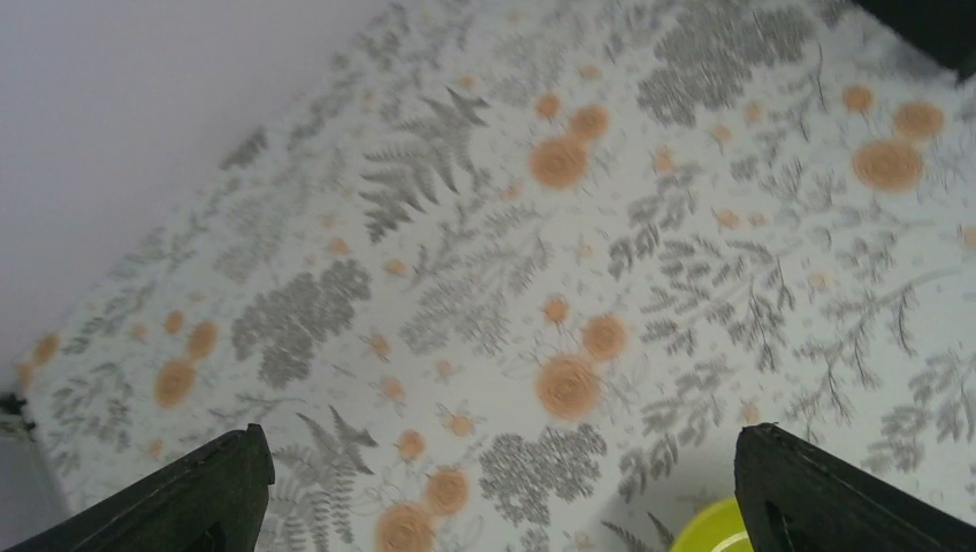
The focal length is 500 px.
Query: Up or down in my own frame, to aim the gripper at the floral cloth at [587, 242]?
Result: down
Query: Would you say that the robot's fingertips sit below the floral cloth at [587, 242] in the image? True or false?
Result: true
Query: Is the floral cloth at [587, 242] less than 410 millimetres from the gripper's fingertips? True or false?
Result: true
